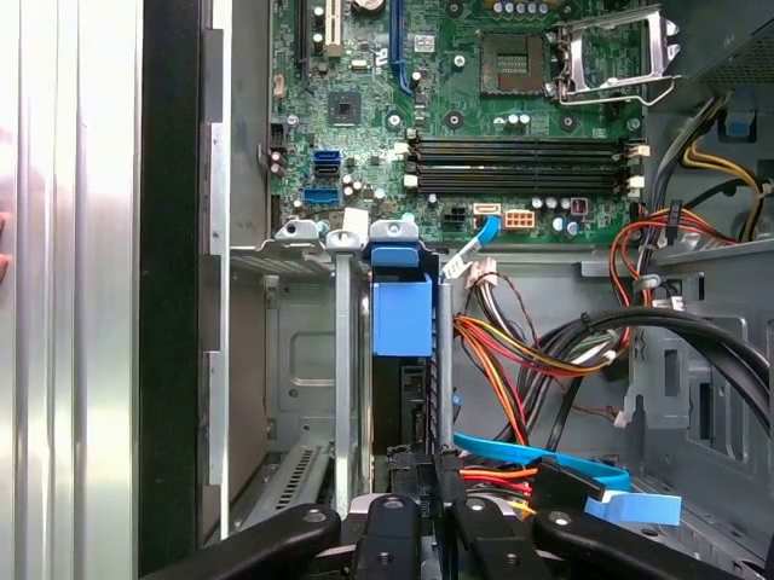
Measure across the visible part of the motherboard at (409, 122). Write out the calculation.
Real size ≈ 24.4 cm
Opposite edges: (272, 122), (641, 122)
Size in pixels = 641 − 272 = 369 px
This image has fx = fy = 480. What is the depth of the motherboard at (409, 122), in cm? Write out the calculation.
Depth = focal length × real size ÷ size in pixels = 480 × 24.4 ÷ 369 = 31.7 cm
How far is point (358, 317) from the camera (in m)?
0.181
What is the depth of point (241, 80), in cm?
26.2
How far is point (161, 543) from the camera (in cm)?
15.2
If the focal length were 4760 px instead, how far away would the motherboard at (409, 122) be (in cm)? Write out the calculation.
Depth = focal length × real size ÷ size in pixels = 4760 × 24.4 ÷ 369 = 314.8 cm
